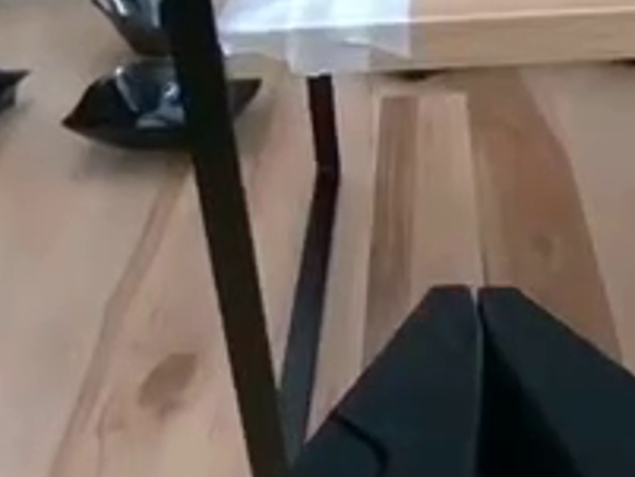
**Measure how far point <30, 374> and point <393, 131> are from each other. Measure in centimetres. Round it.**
22 cm

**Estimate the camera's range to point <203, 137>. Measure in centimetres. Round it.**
24 cm

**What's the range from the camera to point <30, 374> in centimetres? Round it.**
37 cm

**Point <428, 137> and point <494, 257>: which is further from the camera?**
point <428, 137>

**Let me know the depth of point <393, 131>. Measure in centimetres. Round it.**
50 cm

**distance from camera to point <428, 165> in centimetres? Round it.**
47 cm

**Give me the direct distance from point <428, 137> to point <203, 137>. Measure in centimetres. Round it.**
27 cm

